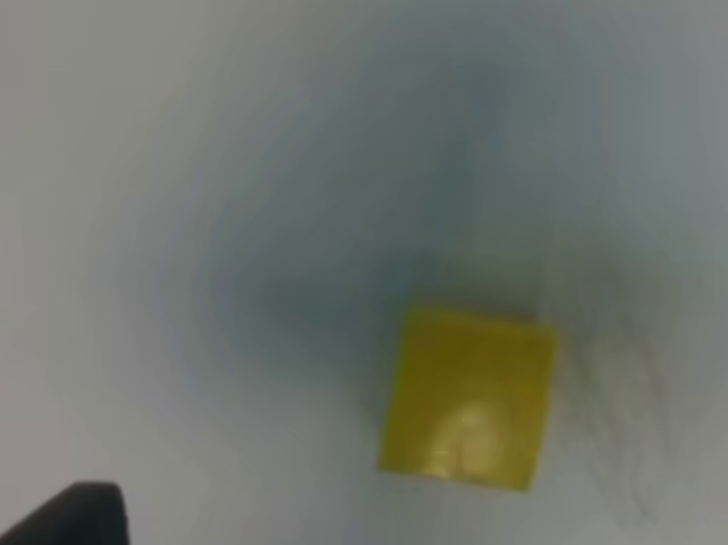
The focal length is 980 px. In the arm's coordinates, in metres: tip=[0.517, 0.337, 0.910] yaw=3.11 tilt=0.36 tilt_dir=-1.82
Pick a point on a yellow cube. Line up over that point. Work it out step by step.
Yellow cube: pixel (474, 373)
Going straight down, the gripper lands at: (442, 370)
Gap right in the picture ~ 0.008 m
Gap up in the picture ~ -0.002 m
Picture right, in the arm's axes = (cos(yaw), sin(yaw)) = (cos(3.11), sin(3.11)) = (-1.000, 0.032)
Picture up, in the arm's axes = (-sin(yaw), cos(yaw)) = (-0.032, -1.000)
Move = gap right * picture right + gap up * picture up = 0.008 * (-1.000, 0.032) + (-0.002) * (-0.032, -1.000) = (-0.008, 0.002) m
New position = tip + move = (0.517, 0.337) + (-0.008, 0.002) = (0.509, 0.339) m
Distance to move = sqrt((-0.008)**2 + 0.002**2) = 0.008 m
Lined up already (within 0.02 m)? 0.008 < 0.02, so yes
